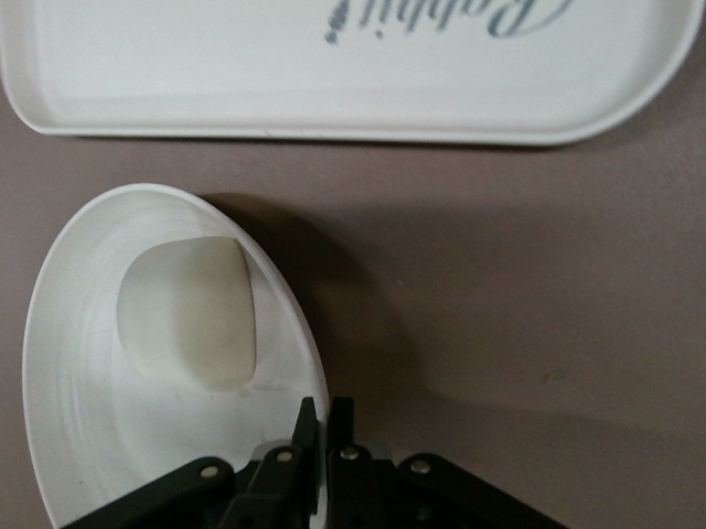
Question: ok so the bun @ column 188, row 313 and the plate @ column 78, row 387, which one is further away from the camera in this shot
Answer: The plate

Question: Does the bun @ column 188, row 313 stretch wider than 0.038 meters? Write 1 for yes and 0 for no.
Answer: 1

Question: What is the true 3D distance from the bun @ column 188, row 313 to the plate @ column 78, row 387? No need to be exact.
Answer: 10 centimeters

